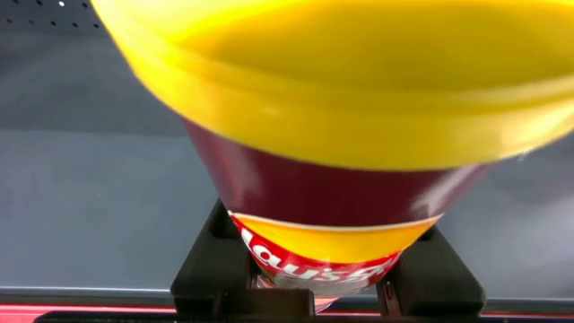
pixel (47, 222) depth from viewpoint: 21.2 cm
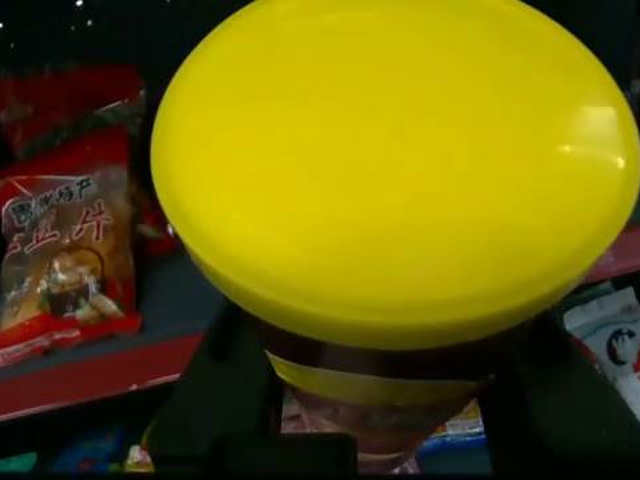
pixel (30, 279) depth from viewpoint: 44.5 cm
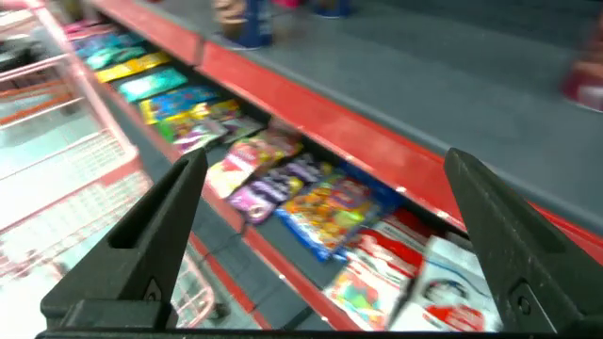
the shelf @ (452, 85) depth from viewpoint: 31.8 cm
